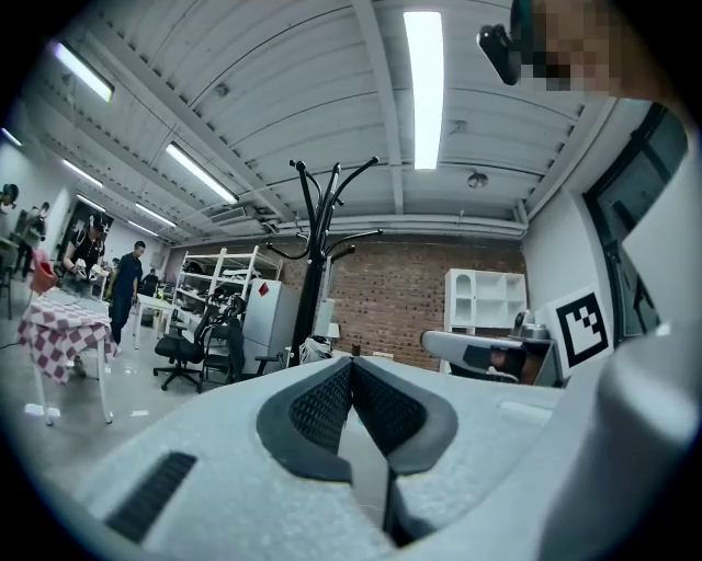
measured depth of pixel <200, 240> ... 4.1 m
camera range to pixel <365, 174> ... 1.9 m
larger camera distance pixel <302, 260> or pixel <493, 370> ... pixel <302, 260>
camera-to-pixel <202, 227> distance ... 3.5 m
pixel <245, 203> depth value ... 2.7 m
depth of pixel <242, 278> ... 2.3 m
